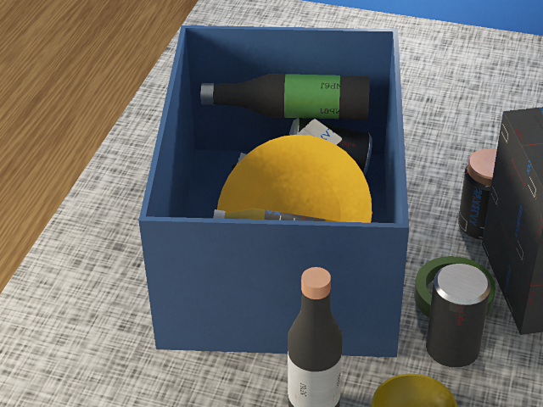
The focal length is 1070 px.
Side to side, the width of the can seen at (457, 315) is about 6.4 cm.
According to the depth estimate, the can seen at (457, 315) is 124.4 cm from the camera.
